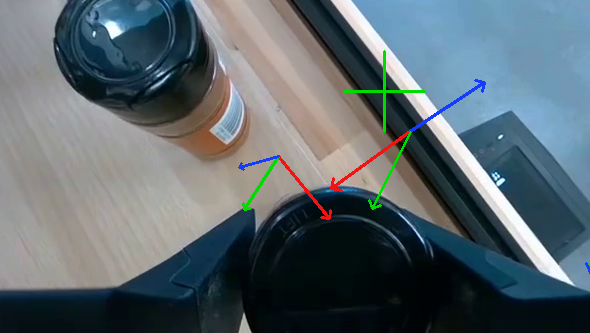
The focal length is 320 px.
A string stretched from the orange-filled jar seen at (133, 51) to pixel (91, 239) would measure 14.6 centimeters.
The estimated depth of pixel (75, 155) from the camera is 20.0 centimeters.
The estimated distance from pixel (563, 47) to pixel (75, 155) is 139.7 centimeters.
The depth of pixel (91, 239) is 19.3 centimeters.
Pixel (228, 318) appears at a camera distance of 7.7 centimeters.
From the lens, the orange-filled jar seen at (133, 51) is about 9.6 centimeters away.
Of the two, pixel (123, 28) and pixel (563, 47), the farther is pixel (563, 47).
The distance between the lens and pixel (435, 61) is 106.4 centimeters.
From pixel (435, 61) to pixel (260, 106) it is 103.6 centimeters.
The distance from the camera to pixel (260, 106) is 20.3 centimeters.
